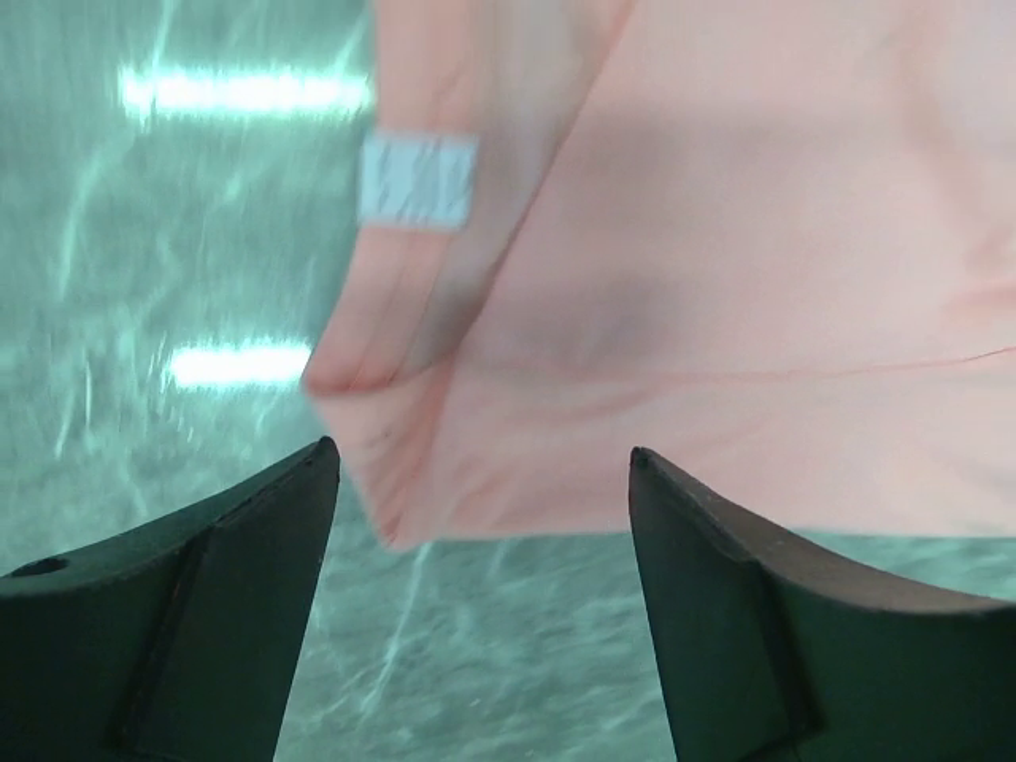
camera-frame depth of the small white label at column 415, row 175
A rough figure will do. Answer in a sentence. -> I'd say 19 centimeters.
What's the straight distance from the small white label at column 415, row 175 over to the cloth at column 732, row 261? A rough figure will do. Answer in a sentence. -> They're about 11 centimeters apart.
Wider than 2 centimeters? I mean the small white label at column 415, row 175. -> yes
